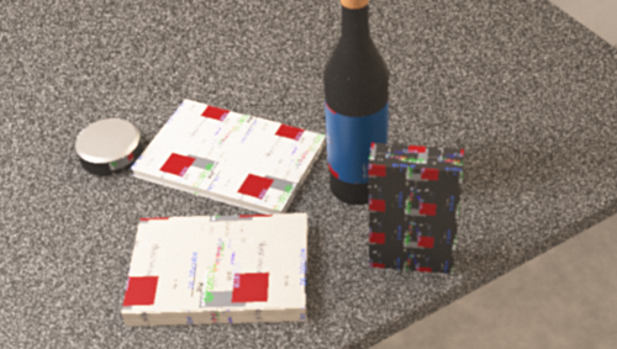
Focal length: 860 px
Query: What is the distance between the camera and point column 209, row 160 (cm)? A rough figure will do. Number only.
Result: 115
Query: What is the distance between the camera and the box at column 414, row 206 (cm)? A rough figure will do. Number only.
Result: 94
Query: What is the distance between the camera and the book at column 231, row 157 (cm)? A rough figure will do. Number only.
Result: 115
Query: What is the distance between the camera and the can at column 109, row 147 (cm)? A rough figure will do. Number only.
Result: 115
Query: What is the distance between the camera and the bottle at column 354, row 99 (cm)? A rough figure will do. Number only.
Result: 97
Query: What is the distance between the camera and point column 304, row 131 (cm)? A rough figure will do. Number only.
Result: 118
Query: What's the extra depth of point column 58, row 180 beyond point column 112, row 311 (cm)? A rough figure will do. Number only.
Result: 15
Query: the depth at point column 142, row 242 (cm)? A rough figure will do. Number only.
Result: 104
